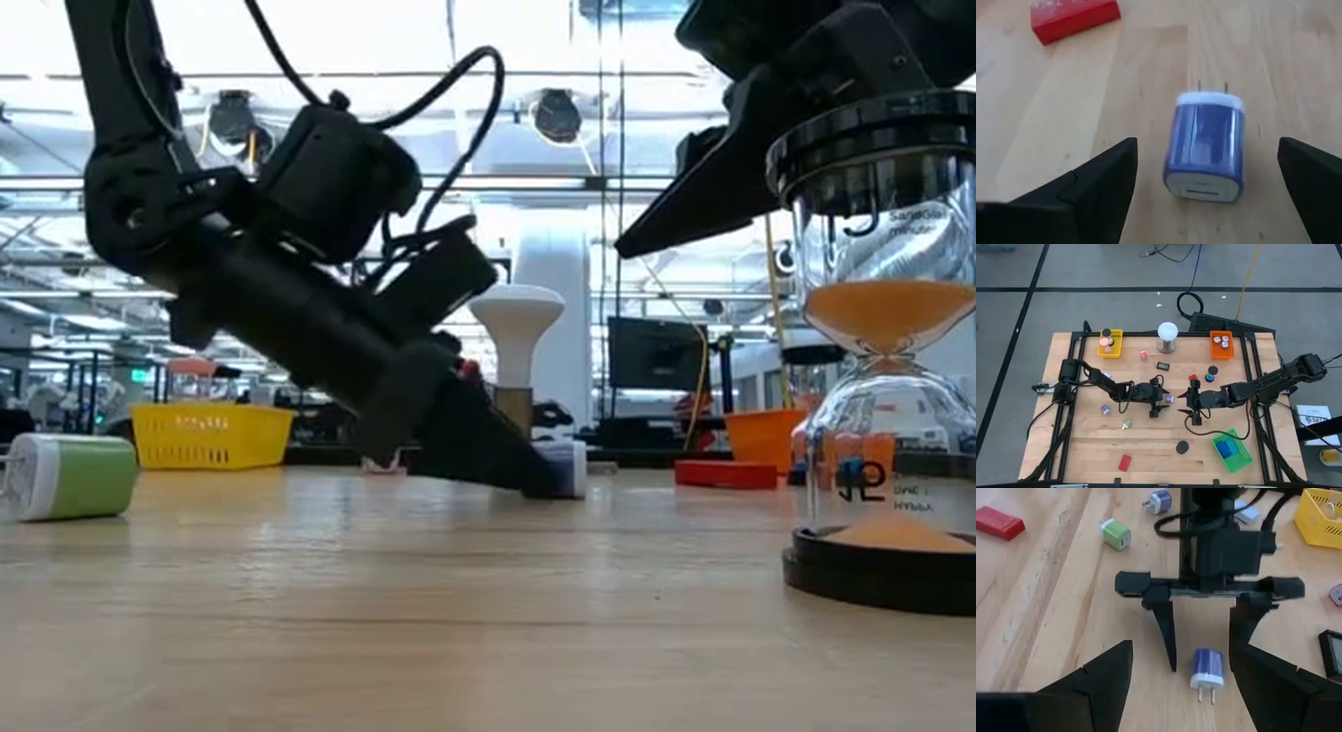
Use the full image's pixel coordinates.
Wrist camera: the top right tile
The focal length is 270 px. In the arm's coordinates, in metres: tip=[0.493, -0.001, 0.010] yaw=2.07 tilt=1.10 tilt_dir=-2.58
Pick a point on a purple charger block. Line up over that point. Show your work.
Purple charger block: at (1204, 146)
Spot straight below the gripper: (1207, 145)
Offset right in the picture ≈ -0.001 m
Offset up in the picture ≈ -0.011 m
Picture right, in the arm's axes = (cos(yaw), sin(yaw)) = (cos(2.07), sin(2.07)) = (-0.479, 0.878)
Picture up, in the arm's axes = (-sin(yaw), cos(yaw)) = (-0.878, -0.479)
Move = offset right × picture right + offset up × picture up = -0.001 × (-0.479, 0.878) + (-0.011) × (-0.878, -0.479) = (0.010, 0.004) m
Target = tip + move = (0.493, -0.001) + (0.010, 0.004) = (0.503, 0.003) m
Length of the move = √(0.010² + 0.004²) = 0.011 m
Lined up before moving (within 0.02 m)? 0.011 < 0.02, so yes
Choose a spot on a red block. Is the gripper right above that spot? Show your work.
Red block: at (1074, 12)
Spot straight below the gripper: (1207, 145)
Offset right in the picture ≈ -0.087 m
Offset up in the picture ≈ 0.111 m
Picture right, in the arm's axes = (cos(yaw), sin(yaw)) = (cos(2.07), sin(2.07)) = (-0.479, 0.878)
Picture up, in the arm's axes = (-sin(yaw), cos(yaw)) = (-0.878, -0.479)
Move = offset right × picture right + offset up × picture up = -0.087 × (-0.479, 0.878) + 0.111 × (-0.878, -0.479) = (-0.056, -0.130) m
Target = tip + move = (0.493, -0.001) + (-0.056, -0.130) = (0.437, -0.131) m
Length of the move = √((-0.056)² + (-0.130)²) = 0.142 m
Lined up (within 0.02 m)? 0.142 ≥ 0.02, so no
